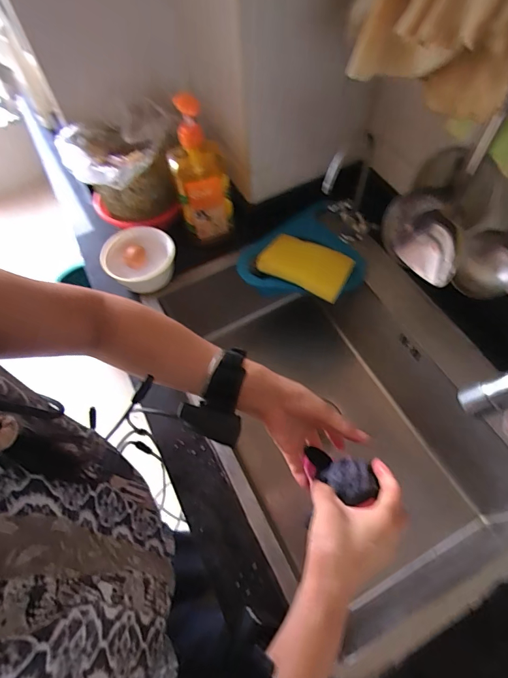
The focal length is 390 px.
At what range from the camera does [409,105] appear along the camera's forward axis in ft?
1.89

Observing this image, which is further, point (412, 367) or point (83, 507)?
point (412, 367)

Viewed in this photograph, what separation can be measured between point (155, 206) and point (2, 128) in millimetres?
2172

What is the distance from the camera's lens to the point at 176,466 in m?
0.57

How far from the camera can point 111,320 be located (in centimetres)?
40.7

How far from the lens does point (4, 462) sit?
0.799 ft

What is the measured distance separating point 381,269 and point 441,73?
0.34 metres

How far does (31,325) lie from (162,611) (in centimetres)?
27.2

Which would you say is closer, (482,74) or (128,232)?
(482,74)

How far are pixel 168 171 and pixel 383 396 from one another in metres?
0.61

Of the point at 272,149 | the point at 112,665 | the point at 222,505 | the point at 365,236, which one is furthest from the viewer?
the point at 272,149

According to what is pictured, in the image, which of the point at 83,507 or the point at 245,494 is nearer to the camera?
the point at 83,507

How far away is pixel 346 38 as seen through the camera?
1.828 ft

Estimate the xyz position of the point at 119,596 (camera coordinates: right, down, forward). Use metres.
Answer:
(-0.091, 0.174, 0.267)

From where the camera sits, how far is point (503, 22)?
33.0cm

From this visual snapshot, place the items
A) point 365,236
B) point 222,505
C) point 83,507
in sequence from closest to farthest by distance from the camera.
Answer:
point 83,507
point 222,505
point 365,236

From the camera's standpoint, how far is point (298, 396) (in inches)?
17.44

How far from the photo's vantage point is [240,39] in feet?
2.19

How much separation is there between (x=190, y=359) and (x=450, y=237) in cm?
36.1

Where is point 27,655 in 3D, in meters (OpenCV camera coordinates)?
(-0.107, 0.149, 0.186)

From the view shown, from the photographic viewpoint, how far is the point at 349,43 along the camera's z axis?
0.56 meters

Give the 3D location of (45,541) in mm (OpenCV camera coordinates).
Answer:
(-126, 123, 239)

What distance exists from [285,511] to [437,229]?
586 millimetres
